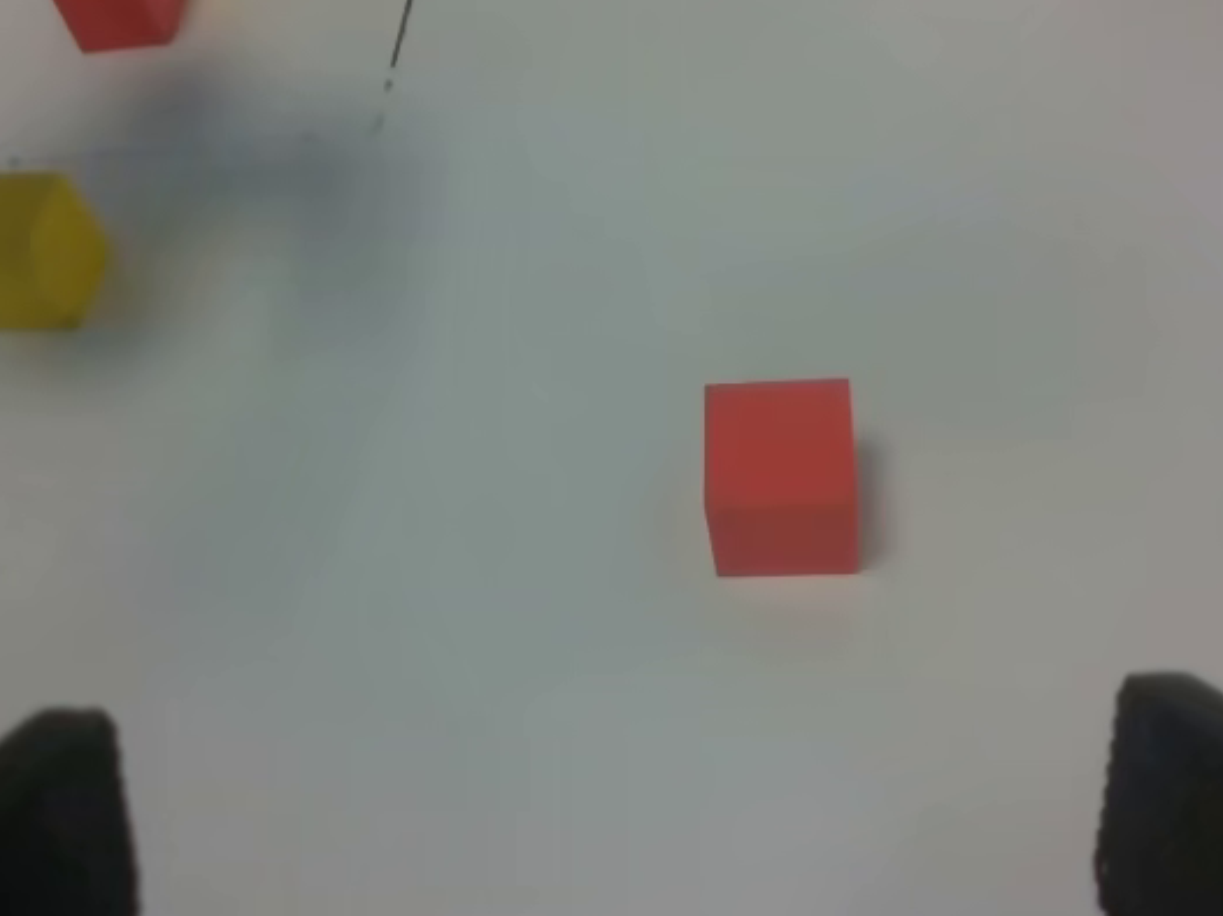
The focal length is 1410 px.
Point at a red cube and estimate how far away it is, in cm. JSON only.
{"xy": [780, 475], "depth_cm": 37.3}
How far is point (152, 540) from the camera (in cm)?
43.7
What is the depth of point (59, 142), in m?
0.566
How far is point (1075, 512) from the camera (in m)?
0.390
